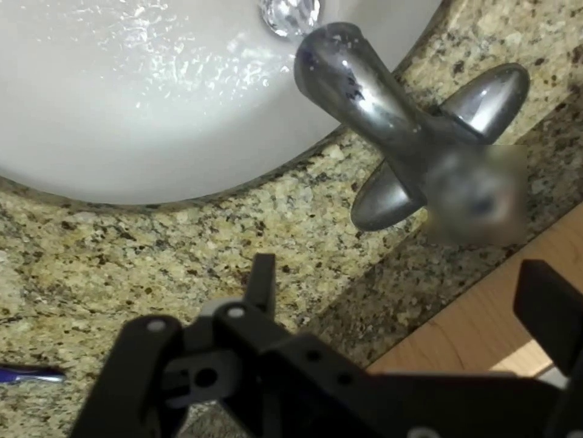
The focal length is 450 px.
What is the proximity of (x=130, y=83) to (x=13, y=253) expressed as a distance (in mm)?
150

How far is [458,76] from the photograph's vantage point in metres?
0.29

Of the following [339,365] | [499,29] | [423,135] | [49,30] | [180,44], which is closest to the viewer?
[339,365]

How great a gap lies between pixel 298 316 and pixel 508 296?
19.1cm

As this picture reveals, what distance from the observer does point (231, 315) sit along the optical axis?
11.4 cm

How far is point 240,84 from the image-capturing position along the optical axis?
14.40 inches

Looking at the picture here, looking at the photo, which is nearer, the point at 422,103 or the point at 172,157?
the point at 422,103

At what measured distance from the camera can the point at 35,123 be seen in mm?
317

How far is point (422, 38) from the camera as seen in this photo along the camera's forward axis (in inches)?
11.14

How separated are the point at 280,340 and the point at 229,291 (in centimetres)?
28.4

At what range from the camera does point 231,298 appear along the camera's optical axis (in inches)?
15.01

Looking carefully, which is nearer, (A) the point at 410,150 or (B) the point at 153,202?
(A) the point at 410,150

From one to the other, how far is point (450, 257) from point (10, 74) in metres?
0.32

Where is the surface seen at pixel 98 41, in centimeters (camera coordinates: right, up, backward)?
(-14.0, 12.9, -33.5)

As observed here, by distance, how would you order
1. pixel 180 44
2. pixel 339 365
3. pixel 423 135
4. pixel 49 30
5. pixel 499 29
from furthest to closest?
pixel 180 44
pixel 49 30
pixel 499 29
pixel 423 135
pixel 339 365

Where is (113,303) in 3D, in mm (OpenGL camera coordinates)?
(-143, -69, -370)

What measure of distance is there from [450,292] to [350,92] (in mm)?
165

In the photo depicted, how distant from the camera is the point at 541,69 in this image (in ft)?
0.96

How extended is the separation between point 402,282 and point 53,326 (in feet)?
0.94

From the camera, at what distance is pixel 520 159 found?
31.1cm

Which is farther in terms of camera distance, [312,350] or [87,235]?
[87,235]

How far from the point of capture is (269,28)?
0.37 m

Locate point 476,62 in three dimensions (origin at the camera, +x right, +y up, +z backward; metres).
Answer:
(0.121, 0.102, -0.285)
